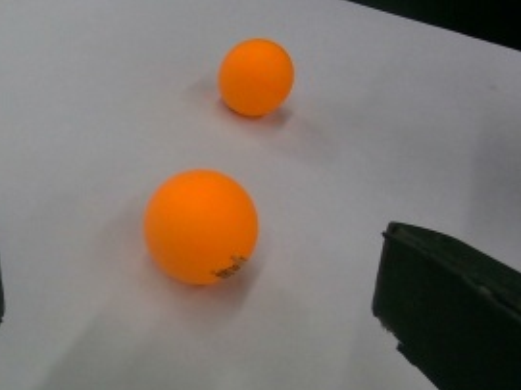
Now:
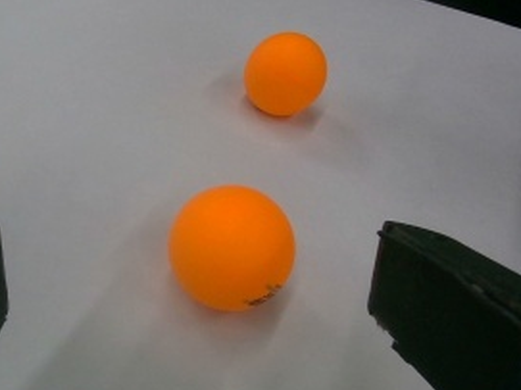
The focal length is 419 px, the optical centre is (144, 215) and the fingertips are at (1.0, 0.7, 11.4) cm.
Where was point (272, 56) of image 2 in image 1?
[242, 61]
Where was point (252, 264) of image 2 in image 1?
[218, 237]
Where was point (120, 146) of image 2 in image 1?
[102, 145]
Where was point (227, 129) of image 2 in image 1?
[203, 128]
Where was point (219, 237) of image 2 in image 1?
[188, 214]
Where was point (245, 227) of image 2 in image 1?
[213, 205]
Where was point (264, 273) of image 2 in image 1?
[229, 247]
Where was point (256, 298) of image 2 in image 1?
[222, 269]
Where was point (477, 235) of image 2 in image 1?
[435, 220]
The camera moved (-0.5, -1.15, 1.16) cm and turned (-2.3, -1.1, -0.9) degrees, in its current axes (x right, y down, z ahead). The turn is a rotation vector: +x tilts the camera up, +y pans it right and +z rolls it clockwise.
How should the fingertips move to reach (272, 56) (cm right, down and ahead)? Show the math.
Match in image 1: (242, 61)
Lens distortion: small
With the camera's turn undone = (242, 61) rotated by (2.3, 1.1, 0.9) degrees = (255, 42)
Parallax in x = 255 - 272 = -17 px
Pixels from centre = 255 - 144 = 111 px
Depth = (focal length × move right - pixels from centre × move ahead) / parallax = (419 × (-0.5) - 111 × 1.16) / (-17) = (-209.5 - 128.76) / (-17) = -338.26 / (-17) = 19.9 cm
Right of the camera = (x - centre x) × depth / focal length = (272 - 144) × 19.9 / 419 = 6.1 cm
Down from the camera = (y - centre y) × depth / focal length = (56 - 215) × 19.9 / 419 = -7.6 cm
From the fingertips = (right, down, depth) - fingertips = (6.1, -7.6, 19.9) - (1.0, 0.7, 11.4) = (5.1, -8.3, 8.5) cm
If I closed now, would that point be between the fingertips? no
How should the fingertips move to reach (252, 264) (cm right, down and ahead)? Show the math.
Match in image 1: (218, 237)
Lens distortion: small
With the camera's turn undone = (218, 237) rotated by (2.3, 1.1, 0.9) degrees = (226, 221)
Parallax in y = 221 - 264 = -43 px
Pixels from centre = 221 - 215 = 6 px
Depth = (focal length × move down - pixels from centre × move ahead) / parallax = (419 × (-1.15) - 6 × 1.16) / (-43) = (-481.85 - 6.96) / (-43) = -488.81 / (-43) = 11.4 cm
Right of the camera = (x - centre x) × depth / focal length = (252 - 144) × 11.4 / 419 = 2.9 cm
Down from the camera = (y - centre y) × depth / focal length = (264 - 215) × 11.4 / 419 = 1.3 cm
From the fingertips = (right, down, depth) - fingertips = (2.9, 1.3, 11.4) - (1.0, 0.7, 11.4) = (1.9, 0.6, 0.0) cm
If I closed now, would that point be between the fingertips? yes
